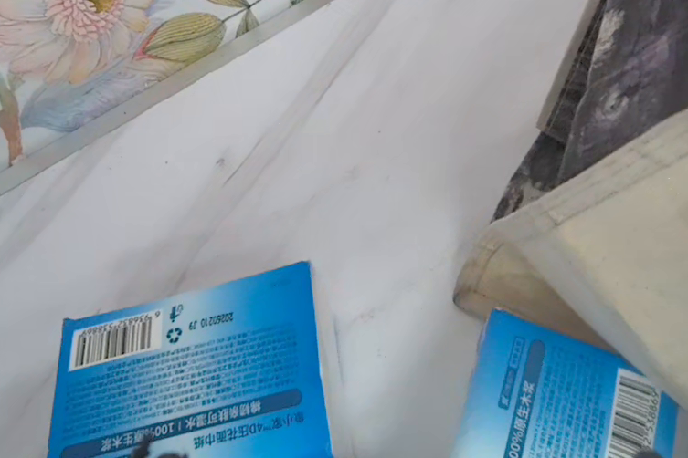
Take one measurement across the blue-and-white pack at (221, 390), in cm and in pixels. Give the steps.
Physical span ≈ 13.4 cm
Edges: (50, 433), (333, 363)
Apparent span = √((333 - 50)² + (433 - 363)²) = 292 px
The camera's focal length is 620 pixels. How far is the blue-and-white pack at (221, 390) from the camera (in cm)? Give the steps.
Distance = focal length × physical span / apparent span = 620 × 13.4 / 292 = 28.5 cm
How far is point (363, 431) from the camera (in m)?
0.337
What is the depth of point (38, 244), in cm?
41.9
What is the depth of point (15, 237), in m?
0.422
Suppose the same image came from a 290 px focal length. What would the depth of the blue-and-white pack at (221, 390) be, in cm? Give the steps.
Distance = focal length × physical span / apparent span = 290 × 13.4 / 292 = 13.3 cm
